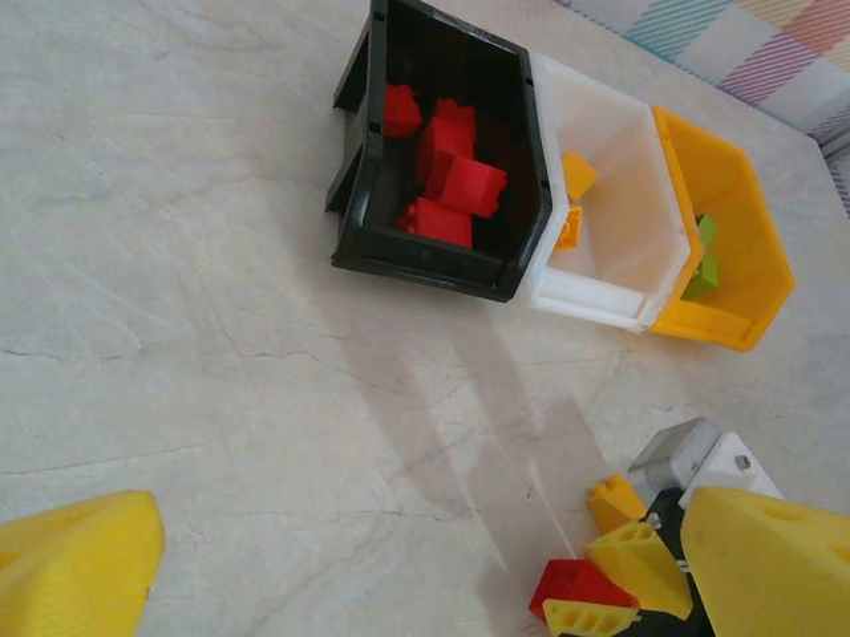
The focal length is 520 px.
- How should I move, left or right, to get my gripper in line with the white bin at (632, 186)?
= right
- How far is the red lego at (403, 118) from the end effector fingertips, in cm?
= 33.1
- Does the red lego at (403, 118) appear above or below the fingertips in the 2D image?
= above
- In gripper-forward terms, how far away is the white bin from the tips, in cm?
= 34.7
